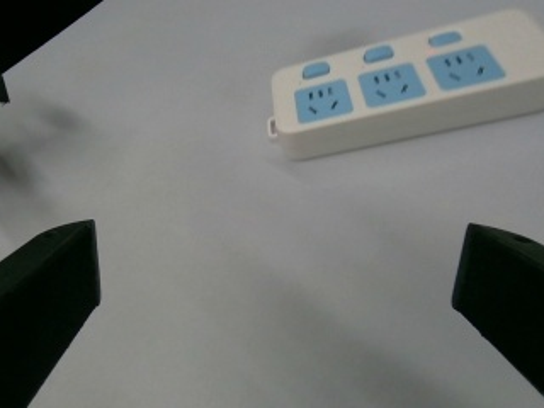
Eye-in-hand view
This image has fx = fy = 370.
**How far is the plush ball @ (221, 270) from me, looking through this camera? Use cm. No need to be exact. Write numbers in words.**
not visible

**depth of the spot at (407, 373)
Use cm. No need to be exact. Write numbers in words.**
seventeen centimetres

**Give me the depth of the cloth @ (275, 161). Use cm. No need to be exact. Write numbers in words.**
can't see any cloth

**Locate a power strip with one point.**
(413, 80)

**distance from camera to the spot at (432, 79)? Use cm. No need to be exact. Write numbers in words.**
twenty-three centimetres

